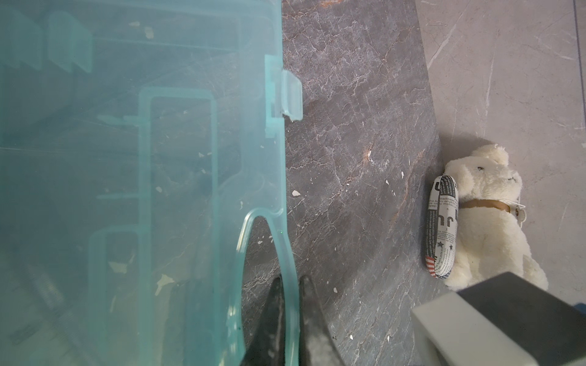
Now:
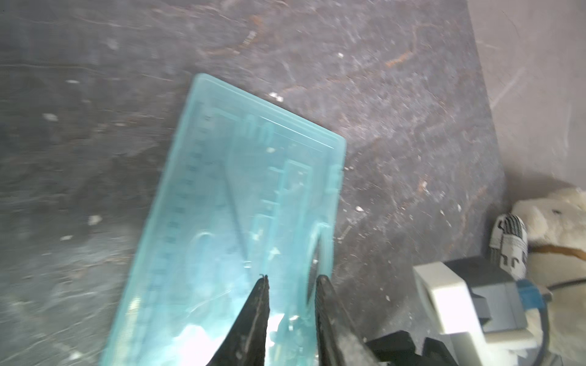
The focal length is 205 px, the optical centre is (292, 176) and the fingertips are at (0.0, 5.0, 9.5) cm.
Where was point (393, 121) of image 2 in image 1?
[332, 79]
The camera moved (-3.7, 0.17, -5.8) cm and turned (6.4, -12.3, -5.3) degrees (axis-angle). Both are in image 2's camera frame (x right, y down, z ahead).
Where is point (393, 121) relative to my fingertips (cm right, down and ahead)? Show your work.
In image 1: (332, 79)
Lens distortion: small, but non-square pixels can throw off triangulation
Depth by eye ≈ 27.8 cm
Right of the camera ≈ 13.7 cm
Down from the camera ≈ -7.0 cm
From the fingertips = (right, down, depth) - fingertips = (13.7, -7.0, 27.8) - (0.0, 5.0, 9.5) = (13.7, -12.0, 18.3) cm
Would the fingertips close on that exact spot? no
